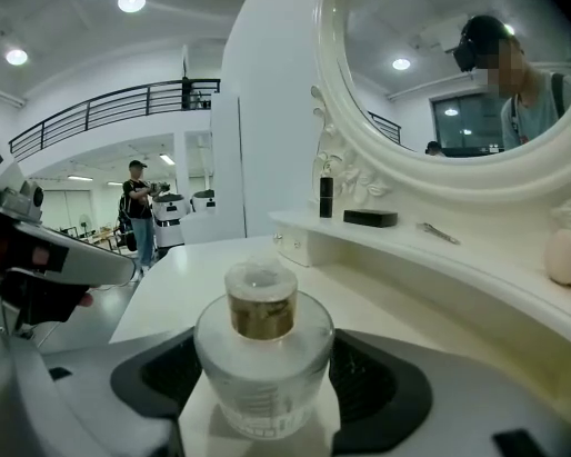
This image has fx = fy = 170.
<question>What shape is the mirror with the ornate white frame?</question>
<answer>The mirror looks oval, with a curved frame.</answer>
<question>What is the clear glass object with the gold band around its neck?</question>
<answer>It is a glass bottle that looks like a perfume bottle.</answer>
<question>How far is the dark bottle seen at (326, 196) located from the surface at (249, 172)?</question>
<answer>4 feet</answer>
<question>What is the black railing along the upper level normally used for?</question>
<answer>It is used to keep people from falling off the edge of the upper floor.</answer>
